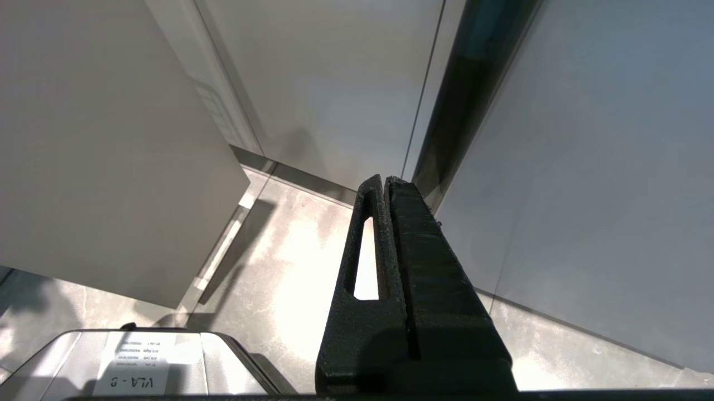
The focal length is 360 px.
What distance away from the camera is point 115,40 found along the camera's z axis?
373mm

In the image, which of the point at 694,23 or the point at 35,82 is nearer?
the point at 694,23

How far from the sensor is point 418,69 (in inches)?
16.16

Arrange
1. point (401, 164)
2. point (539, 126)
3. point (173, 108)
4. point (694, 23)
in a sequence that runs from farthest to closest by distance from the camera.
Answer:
point (401, 164) > point (173, 108) > point (539, 126) > point (694, 23)

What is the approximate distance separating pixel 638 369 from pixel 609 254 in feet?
1.55

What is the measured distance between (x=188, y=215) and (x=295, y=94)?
280mm

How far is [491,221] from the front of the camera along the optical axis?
0.49 meters

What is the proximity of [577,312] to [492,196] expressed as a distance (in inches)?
14.59

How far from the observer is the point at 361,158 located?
2.076 feet

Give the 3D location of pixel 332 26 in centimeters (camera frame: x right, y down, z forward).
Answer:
(-2.9, -20.1, 40.6)

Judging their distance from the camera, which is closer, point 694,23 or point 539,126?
point 694,23

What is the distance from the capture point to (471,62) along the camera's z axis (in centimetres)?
38.8

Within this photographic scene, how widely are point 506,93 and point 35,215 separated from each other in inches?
18.15

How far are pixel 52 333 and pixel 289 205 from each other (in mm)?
560

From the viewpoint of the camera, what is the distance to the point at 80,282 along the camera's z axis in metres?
0.44

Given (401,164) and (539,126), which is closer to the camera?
(539,126)

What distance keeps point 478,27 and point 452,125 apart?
14.7 centimetres

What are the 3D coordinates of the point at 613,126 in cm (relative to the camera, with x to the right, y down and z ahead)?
(20.1, -6.1, 28.1)

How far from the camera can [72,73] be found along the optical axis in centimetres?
34.4

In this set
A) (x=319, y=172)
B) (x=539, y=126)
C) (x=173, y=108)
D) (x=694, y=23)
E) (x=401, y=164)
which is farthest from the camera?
(x=319, y=172)

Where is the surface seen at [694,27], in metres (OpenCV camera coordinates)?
(0.192, -0.101, 0.204)

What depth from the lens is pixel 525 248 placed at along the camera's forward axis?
1.674ft

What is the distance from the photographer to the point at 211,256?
816 millimetres
